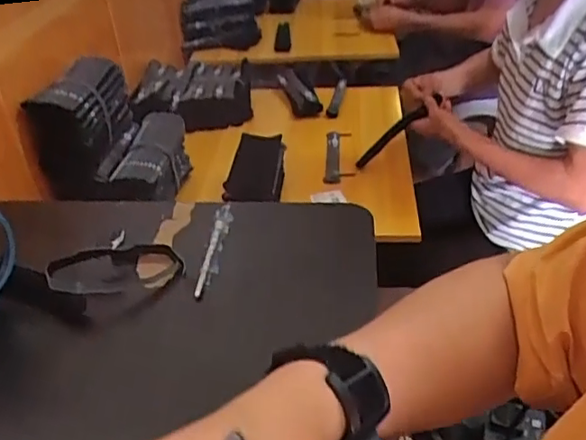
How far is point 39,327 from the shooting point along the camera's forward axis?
0.499 meters

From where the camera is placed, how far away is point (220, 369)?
0.536m

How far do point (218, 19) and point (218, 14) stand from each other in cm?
3.8

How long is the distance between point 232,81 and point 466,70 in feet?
1.514

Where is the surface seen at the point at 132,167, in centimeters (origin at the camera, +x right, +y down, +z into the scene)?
(-24.2, -8.0, 85.8)

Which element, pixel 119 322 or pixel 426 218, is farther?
pixel 426 218

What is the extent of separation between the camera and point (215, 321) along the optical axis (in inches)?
19.75

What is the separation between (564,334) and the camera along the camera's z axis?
11.98 inches

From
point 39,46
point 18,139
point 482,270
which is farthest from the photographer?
point 39,46

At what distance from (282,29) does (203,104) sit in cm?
49.2

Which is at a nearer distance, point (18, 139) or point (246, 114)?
point (18, 139)

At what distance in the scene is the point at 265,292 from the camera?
53.5 cm

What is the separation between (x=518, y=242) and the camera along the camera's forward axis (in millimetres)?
975

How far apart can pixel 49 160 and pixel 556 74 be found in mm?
747

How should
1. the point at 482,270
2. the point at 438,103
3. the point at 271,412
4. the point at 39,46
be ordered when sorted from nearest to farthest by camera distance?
the point at 271,412 → the point at 482,270 → the point at 438,103 → the point at 39,46

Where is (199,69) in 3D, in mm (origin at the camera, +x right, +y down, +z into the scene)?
(-191, -307, 1158)

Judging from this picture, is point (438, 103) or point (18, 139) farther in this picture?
point (438, 103)

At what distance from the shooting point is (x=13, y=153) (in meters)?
0.783

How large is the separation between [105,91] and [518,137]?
2.195 feet

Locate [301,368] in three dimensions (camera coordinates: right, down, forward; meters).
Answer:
(0.004, 0.074, 0.283)

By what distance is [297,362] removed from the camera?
286mm

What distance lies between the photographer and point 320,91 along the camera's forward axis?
1.315 meters

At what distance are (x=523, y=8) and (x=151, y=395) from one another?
81.8 centimetres
